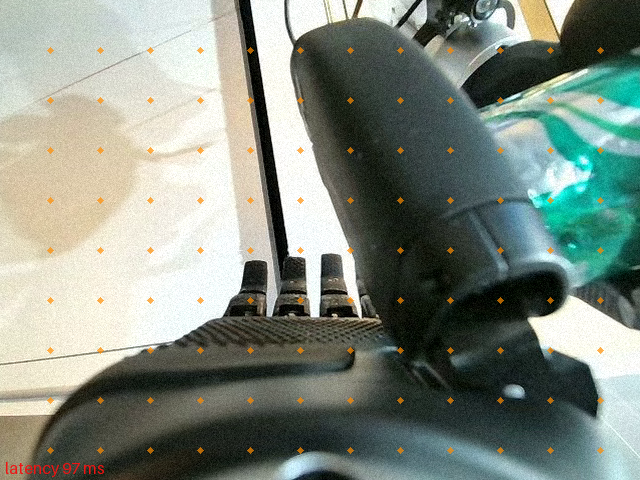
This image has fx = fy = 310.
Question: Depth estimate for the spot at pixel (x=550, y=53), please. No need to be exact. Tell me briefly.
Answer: Depth: 15 centimeters.

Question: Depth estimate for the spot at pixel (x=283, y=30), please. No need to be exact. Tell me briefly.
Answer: Estimated at 36 centimeters.

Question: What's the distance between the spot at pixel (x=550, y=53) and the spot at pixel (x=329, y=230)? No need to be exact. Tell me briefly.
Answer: 21 centimeters or so.

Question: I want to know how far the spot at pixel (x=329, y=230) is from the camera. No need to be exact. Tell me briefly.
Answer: The camera is 32 centimeters from the spot at pixel (x=329, y=230).

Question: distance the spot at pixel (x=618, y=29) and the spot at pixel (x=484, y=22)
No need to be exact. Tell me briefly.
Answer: Somewhere around 7 centimeters.

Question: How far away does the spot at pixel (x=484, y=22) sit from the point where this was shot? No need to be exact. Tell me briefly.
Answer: I'd estimate 16 centimeters.

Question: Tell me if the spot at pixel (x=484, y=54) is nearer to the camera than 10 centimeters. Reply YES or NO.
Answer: NO

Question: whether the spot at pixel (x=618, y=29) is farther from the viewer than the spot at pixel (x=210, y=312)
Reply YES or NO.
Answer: NO

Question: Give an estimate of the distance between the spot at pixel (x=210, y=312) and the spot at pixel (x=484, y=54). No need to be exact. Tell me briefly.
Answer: ~35 centimeters

